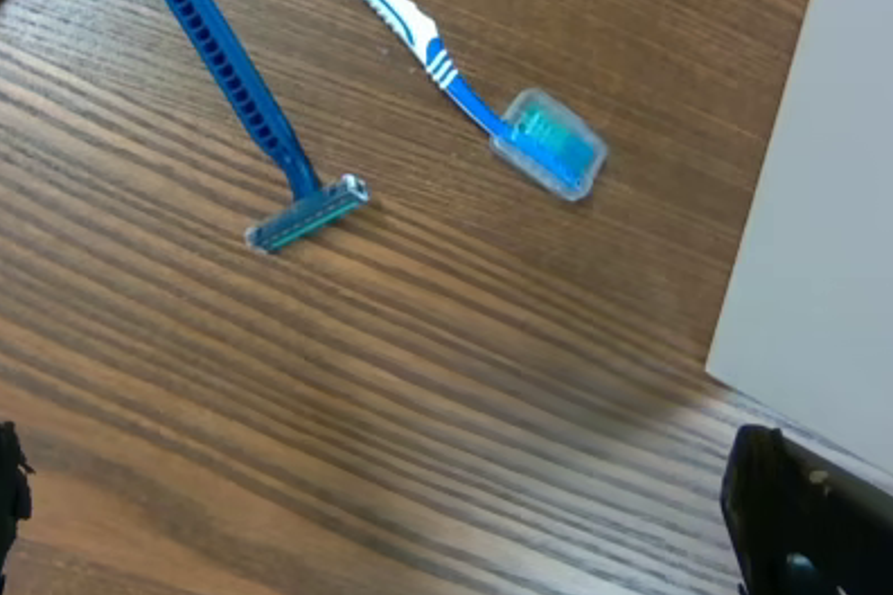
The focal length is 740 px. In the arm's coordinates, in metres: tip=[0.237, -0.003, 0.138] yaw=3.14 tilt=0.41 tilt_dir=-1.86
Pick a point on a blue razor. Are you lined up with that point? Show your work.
Blue razor: pixel (323, 203)
Spot straight below the gripper: (321, 274)
Gap right in the image ~ 0.000 m
Gap up in the image ~ 0.024 m
Image right, in the arm's axes = (cos(yaw), sin(yaw)) = (cos(3.14), sin(3.14)) = (-1.000, 0.002)
Image up, in the arm's axes = (-sin(yaw), cos(yaw)) = (-0.002, -1.000)
Move = gap right * image right + gap up * image up = 0.000 * (-1.000, 0.002) + 0.024 * (-0.002, -1.000) = (0.000, -0.024) m
Goal = tip + move = (0.237, -0.003) + (0.000, -0.024) = (0.237, -0.027) m
Distance to move = sqrt(0.000**2 + (-0.024)**2) = 0.024 m
Lined up (within 0.02 m)? 0.024 >= 0.02, so no
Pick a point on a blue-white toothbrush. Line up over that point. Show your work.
Blue-white toothbrush: pixel (544, 140)
Spot straight below the gripper: (321, 274)
Gap right in the image ~ 0.072 m
Gap up in the image ~ 0.044 m
Image right, in the arm's axes = (cos(yaw), sin(yaw)) = (cos(3.14), sin(3.14)) = (-1.000, 0.002)
Image up, in the arm's axes = (-sin(yaw), cos(yaw)) = (-0.002, -1.000)
Move = gap right * image right + gap up * image up = 0.072 * (-1.000, 0.002) + 0.044 * (-0.002, -1.000) = (-0.072, -0.044) m
Goal = tip + move = (0.237, -0.003) + (-0.072, -0.044) = (0.165, -0.047) m
Distance to move = sqrt((-0.072)**2 + (-0.044)**2) = 0.084 m
Lined up before the move (within 0.02 m)? 0.084 >= 0.02, so no
